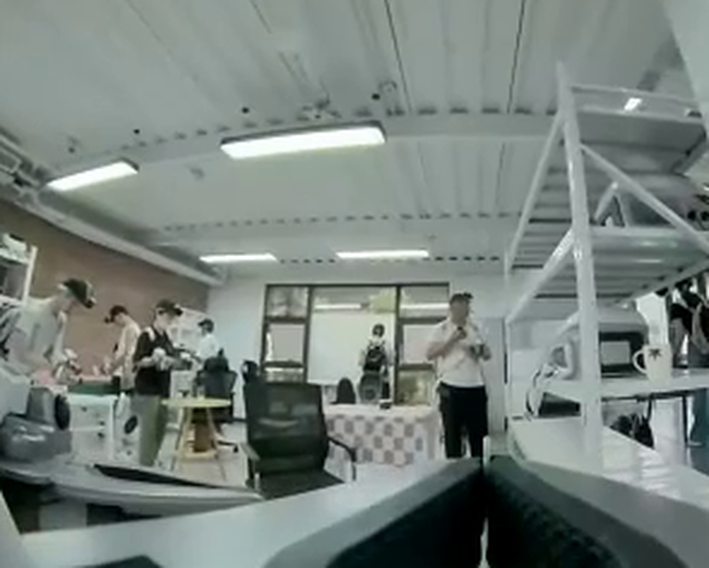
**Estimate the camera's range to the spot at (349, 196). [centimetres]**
399 cm.

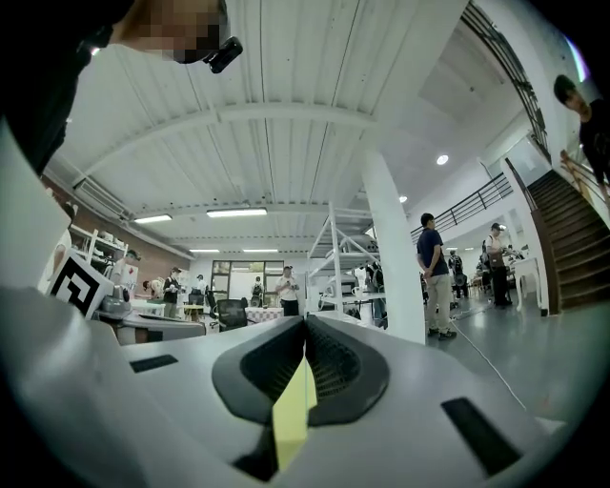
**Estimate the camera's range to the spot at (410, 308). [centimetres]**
95 cm.

